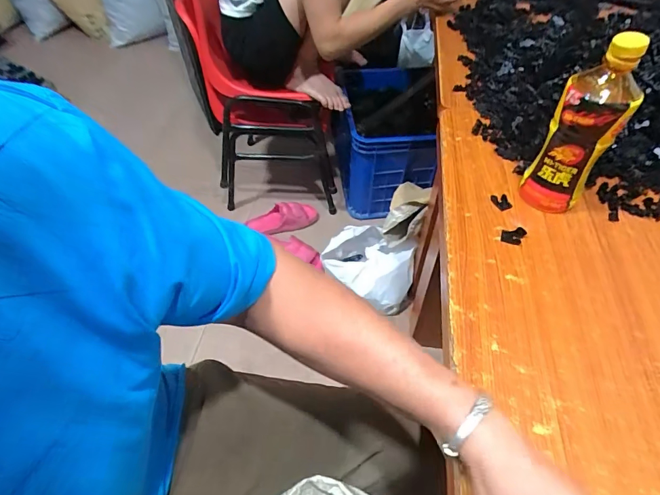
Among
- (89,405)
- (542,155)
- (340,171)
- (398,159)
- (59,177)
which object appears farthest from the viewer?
(340,171)

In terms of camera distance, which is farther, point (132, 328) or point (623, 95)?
point (623, 95)

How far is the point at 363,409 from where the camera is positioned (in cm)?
47.8

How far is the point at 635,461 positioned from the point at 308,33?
0.987 m

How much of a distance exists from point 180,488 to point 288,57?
0.980 meters

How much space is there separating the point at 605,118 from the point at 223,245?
392 mm

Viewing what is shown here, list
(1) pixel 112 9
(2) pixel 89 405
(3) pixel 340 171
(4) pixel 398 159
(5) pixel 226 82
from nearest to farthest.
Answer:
1. (2) pixel 89 405
2. (5) pixel 226 82
3. (4) pixel 398 159
4. (3) pixel 340 171
5. (1) pixel 112 9

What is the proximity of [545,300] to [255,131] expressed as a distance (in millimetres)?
896

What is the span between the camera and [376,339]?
0.306 meters

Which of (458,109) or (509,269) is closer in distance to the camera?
(509,269)

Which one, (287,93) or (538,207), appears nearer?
(538,207)

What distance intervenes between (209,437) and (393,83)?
131.7cm

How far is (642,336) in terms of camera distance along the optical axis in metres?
0.400

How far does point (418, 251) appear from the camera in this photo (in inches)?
40.95

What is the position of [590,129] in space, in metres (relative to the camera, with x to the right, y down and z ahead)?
(0.269, -0.122, 0.417)

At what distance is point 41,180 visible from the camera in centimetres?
18.6

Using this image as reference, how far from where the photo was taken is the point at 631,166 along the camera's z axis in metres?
0.545

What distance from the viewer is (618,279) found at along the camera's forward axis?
44.9 cm

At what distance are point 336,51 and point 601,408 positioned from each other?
0.839 metres

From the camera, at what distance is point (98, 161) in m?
0.206

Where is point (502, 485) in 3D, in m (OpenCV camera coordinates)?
(0.104, 0.144, 0.244)

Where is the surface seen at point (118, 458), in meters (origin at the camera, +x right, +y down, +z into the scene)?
(-0.140, 0.140, 0.268)

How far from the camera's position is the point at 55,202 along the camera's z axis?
19.2 cm
